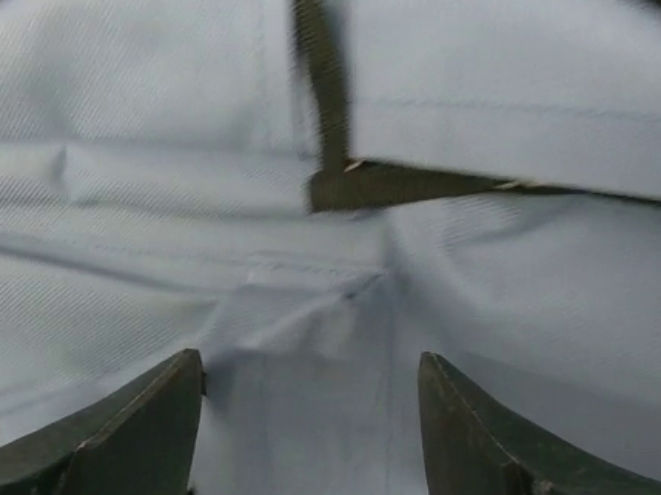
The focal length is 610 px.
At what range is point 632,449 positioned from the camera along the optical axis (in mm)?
158

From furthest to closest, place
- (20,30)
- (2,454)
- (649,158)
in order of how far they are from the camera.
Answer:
(20,30) → (649,158) → (2,454)

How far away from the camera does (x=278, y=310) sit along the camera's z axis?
0.587ft

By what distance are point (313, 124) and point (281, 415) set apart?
89 mm

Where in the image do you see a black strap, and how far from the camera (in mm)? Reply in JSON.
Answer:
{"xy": [321, 77], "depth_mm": 166}

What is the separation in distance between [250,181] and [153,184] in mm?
29

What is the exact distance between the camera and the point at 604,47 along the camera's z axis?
5.89 inches

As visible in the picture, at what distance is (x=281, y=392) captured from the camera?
184mm

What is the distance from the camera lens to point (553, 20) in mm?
152

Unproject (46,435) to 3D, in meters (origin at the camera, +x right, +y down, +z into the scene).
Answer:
(-0.043, 0.029, 0.090)

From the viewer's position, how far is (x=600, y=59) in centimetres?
15.0

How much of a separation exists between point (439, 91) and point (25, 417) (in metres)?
0.17

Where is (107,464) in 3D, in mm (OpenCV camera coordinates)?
(-32, 31, 85)

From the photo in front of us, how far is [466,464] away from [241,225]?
0.11m

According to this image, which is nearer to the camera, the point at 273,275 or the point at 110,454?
the point at 110,454

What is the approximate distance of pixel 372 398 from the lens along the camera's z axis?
186 mm

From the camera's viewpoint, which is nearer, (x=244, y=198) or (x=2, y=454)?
(x=2, y=454)

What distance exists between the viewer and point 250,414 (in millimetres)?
187
